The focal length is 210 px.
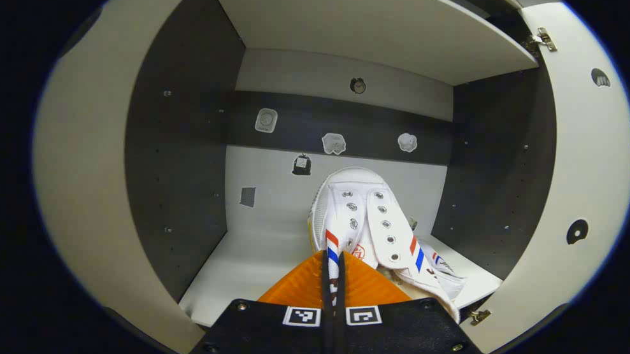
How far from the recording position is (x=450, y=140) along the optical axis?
0.391m

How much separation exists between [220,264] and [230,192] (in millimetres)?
163

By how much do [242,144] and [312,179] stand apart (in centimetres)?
15.4

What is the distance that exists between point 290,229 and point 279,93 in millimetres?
307

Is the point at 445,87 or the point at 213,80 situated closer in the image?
the point at 213,80

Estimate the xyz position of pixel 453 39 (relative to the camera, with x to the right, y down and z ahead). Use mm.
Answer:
(204, -232, 181)

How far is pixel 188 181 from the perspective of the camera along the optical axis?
0.745 ft

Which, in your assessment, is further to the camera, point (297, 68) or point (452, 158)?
point (452, 158)

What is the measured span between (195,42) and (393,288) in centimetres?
30.1

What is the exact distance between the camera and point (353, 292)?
0.286 feet

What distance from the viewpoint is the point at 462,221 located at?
1.105 ft

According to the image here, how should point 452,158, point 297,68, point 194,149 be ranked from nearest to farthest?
point 194,149, point 297,68, point 452,158

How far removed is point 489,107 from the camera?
0.263 metres

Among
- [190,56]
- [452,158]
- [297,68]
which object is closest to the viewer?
[190,56]

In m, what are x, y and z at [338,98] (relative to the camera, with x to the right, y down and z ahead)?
(0.043, -0.169, 0.357)

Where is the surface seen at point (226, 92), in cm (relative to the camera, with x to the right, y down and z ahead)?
(-15.6, -15.9, 29.7)

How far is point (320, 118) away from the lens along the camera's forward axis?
0.363 m

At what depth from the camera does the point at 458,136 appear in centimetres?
36.4

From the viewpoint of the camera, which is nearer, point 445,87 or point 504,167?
point 504,167

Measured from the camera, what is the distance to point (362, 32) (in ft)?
0.778

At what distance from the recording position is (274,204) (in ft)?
1.295

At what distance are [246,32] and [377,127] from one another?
1.065 ft

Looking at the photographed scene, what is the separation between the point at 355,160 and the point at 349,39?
0.848ft
